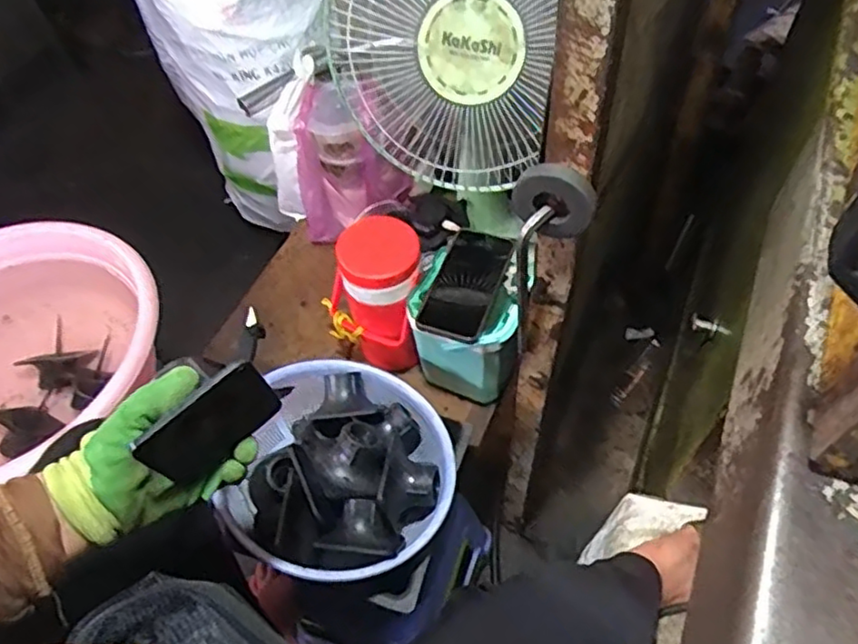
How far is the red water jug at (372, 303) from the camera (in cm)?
86.0
